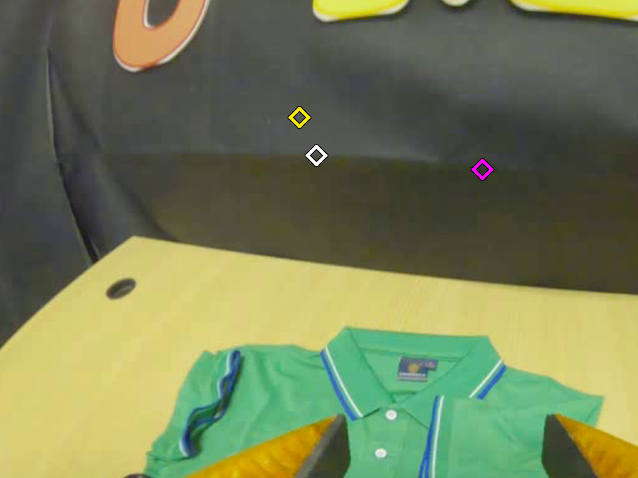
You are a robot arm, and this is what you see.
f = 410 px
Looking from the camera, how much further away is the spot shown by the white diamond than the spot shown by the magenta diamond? Behind the spot shown by the magenta diamond, at a greater camera distance, sits the spot shown by the white diamond, by 8.5 centimeters.
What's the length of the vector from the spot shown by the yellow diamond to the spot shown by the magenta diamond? The direct distance between the spot shown by the yellow diamond and the spot shown by the magenta diamond works out to 20.7 centimeters.
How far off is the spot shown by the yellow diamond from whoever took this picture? Looking through the camera, the spot shown by the yellow diamond is about 42.0 centimeters away.
